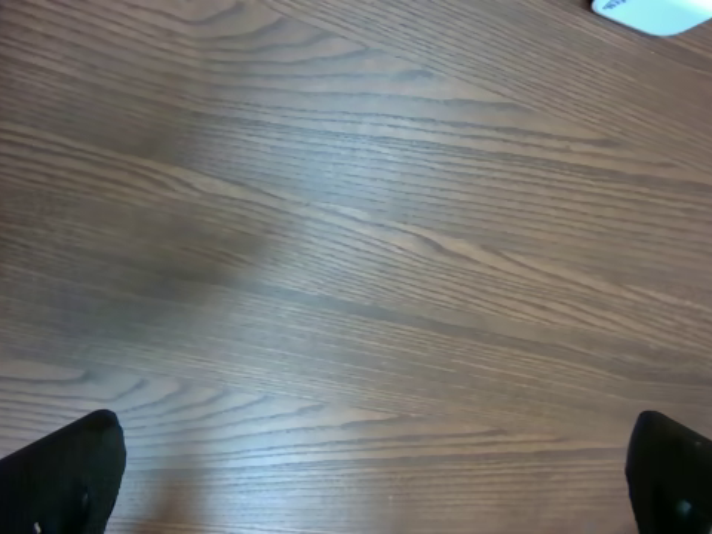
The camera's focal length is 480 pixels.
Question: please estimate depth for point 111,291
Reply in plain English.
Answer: Point 111,291 sits 0.352 m from the camera.

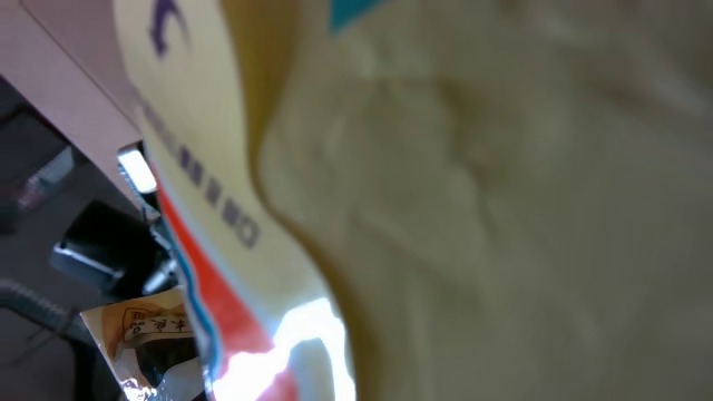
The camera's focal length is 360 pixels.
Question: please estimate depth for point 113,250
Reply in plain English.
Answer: Point 113,250 sits 0.327 m from the camera.

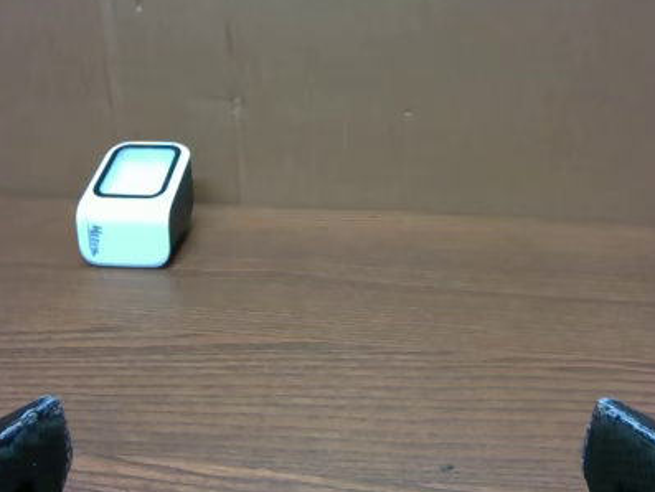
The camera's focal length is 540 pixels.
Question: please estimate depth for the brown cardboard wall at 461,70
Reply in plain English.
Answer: The brown cardboard wall at 461,70 sits 0.563 m from the camera.

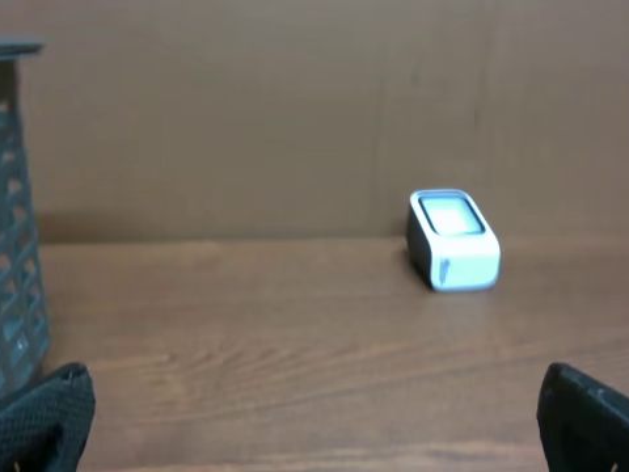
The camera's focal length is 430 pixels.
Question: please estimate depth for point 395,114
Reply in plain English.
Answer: Point 395,114 sits 0.598 m from the camera.

